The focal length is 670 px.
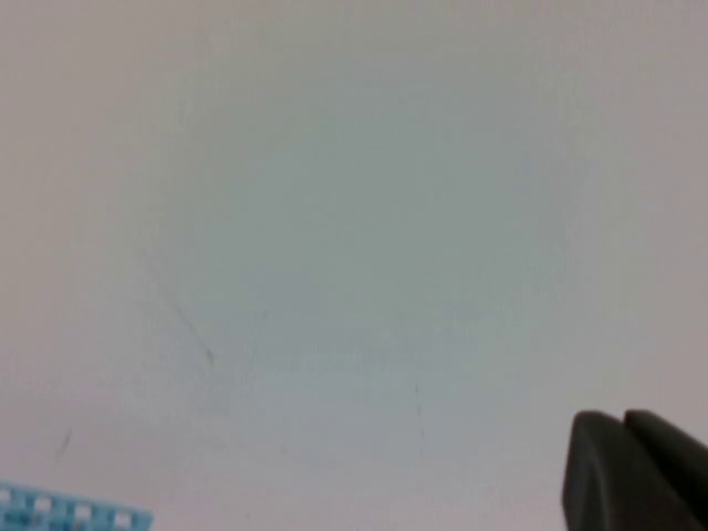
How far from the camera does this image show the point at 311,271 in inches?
24.15

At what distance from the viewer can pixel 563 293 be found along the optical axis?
0.625 metres

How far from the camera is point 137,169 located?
594 mm

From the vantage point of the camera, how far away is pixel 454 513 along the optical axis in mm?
656

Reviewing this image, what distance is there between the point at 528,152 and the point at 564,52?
89 mm

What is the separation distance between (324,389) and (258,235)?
159mm

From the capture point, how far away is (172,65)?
0.580 m

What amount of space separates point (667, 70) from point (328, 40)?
0.981ft

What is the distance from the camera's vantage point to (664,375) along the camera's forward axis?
2.099ft

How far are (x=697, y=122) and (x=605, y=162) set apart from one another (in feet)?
0.286

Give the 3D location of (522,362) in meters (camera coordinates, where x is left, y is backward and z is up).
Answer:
(-0.168, -0.635, -0.084)

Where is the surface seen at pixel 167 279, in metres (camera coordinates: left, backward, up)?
(0.162, -0.610, -0.005)

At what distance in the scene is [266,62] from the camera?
58.1 centimetres

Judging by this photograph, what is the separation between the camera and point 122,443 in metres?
0.622

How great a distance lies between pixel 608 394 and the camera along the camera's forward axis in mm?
641

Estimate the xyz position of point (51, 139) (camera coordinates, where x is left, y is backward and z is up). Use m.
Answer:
(0.255, -0.586, 0.117)

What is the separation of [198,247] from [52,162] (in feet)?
0.472

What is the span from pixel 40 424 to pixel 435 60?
48.1 centimetres
